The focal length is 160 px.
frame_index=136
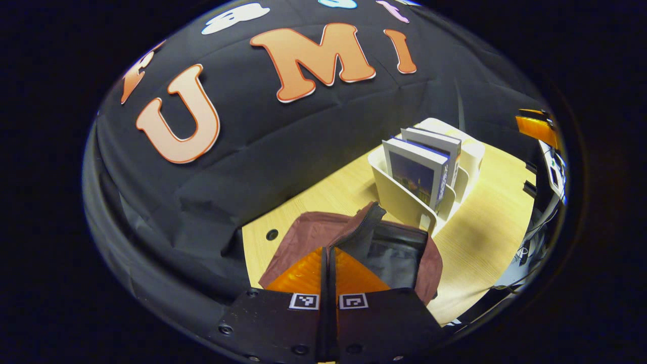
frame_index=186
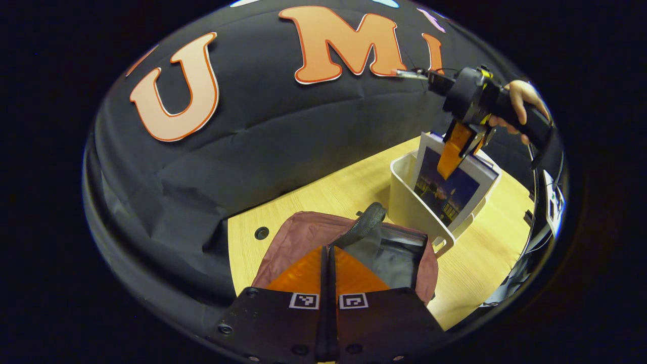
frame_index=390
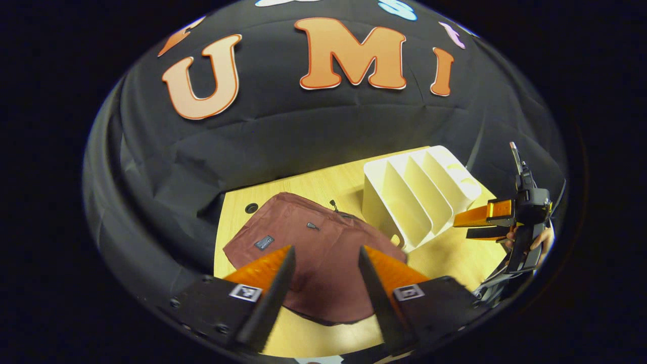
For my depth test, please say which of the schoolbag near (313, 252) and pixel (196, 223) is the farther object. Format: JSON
{"result": "pixel (196, 223)"}
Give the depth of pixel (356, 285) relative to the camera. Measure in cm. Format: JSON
{"result_cm": 29.3}
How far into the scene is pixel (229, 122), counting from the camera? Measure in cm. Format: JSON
{"result_cm": 40.2}
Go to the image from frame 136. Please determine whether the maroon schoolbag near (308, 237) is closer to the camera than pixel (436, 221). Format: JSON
{"result": false}
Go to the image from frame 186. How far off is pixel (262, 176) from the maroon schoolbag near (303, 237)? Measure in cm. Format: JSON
{"result_cm": 25.8}
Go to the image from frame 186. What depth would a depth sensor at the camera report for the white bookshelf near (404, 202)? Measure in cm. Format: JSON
{"result_cm": 34.5}
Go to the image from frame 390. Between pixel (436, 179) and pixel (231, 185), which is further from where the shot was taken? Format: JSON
{"result": "pixel (231, 185)"}
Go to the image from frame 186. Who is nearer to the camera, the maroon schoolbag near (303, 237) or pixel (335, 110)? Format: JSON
{"result": "maroon schoolbag near (303, 237)"}
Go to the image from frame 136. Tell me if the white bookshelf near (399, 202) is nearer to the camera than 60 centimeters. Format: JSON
{"result": true}
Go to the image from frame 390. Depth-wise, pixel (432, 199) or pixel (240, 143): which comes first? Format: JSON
{"result": "pixel (432, 199)"}
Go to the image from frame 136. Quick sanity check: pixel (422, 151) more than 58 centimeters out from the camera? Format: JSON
{"result": false}
